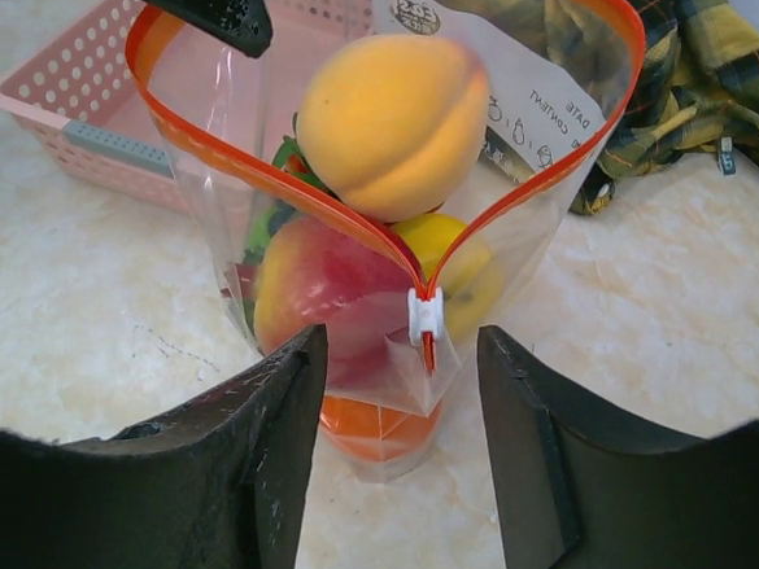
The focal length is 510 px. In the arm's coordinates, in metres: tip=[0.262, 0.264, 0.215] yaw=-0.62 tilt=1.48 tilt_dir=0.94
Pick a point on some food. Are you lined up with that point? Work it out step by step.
Food: at (393, 113)
Spot straight below the gripper: (402, 338)
Offset right in the picture ≈ -0.005 m
Offset up in the picture ≈ 0.092 m
Picture right, in the arm's axes = (cos(yaw), sin(yaw)) = (cos(-0.62), sin(-0.62)) = (0.814, -0.581)
Picture up, in the arm's axes = (-sin(yaw), cos(yaw)) = (0.581, 0.814)
Move = offset right × picture right + offset up × picture up = -0.005 × (0.814, -0.581) + 0.092 × (0.581, 0.814) = (0.049, 0.078) m
Goal = tip + move = (0.262, 0.264) + (0.049, 0.078) = (0.311, 0.342) m
Distance to move = √(0.049² + 0.078²) = 0.092 m
Lined up (within 0.02 m)? 0.092 ≥ 0.02, so no
